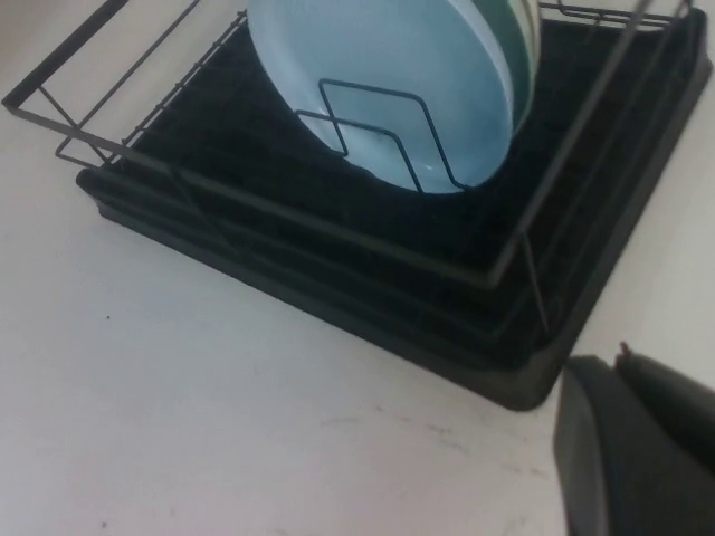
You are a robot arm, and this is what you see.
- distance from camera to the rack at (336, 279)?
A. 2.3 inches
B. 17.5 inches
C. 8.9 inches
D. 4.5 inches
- B
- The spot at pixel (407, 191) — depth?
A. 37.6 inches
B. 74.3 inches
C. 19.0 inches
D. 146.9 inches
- C
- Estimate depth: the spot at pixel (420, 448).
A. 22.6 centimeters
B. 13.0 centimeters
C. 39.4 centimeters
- C
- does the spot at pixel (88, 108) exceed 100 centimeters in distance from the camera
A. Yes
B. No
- B
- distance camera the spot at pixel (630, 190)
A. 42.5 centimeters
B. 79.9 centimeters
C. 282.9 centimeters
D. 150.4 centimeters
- A
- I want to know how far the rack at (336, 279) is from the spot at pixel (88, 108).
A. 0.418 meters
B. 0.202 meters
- A
